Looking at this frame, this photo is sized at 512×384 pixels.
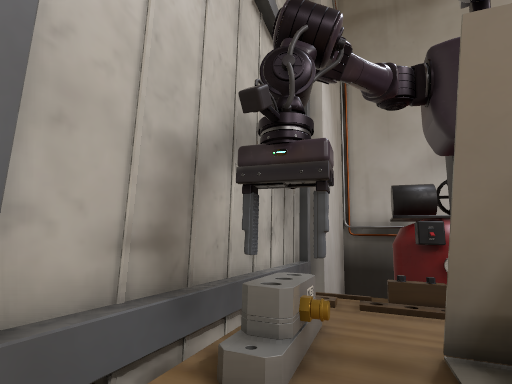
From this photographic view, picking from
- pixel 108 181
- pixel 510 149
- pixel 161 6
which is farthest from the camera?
pixel 161 6

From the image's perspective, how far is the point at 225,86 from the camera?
0.66 metres

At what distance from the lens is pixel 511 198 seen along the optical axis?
21.9cm

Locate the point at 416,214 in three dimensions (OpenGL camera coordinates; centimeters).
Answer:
(96.6, -13.5, -172.2)

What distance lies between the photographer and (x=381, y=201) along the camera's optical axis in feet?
7.50

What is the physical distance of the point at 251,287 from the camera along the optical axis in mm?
262

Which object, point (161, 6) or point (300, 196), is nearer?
point (161, 6)

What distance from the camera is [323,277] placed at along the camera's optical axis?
1.30 metres

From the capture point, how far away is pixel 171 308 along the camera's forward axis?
0.39 meters

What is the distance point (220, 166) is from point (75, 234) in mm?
349

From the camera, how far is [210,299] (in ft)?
1.59

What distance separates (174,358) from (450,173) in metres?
0.91

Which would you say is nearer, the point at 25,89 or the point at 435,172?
the point at 25,89

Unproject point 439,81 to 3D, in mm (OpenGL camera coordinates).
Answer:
(472, 284, -736)

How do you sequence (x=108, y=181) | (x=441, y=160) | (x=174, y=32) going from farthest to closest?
(x=441, y=160), (x=174, y=32), (x=108, y=181)

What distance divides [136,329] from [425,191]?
1.77 m

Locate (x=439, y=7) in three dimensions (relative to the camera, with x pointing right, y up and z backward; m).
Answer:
(1.526, 1.534, -2.378)

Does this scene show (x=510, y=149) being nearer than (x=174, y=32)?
Yes

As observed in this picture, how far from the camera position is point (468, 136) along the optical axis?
0.21m

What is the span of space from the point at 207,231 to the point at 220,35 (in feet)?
1.43

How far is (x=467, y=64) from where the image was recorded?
0.20 m

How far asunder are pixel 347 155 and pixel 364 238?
0.70 m

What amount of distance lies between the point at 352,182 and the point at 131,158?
2.23 metres
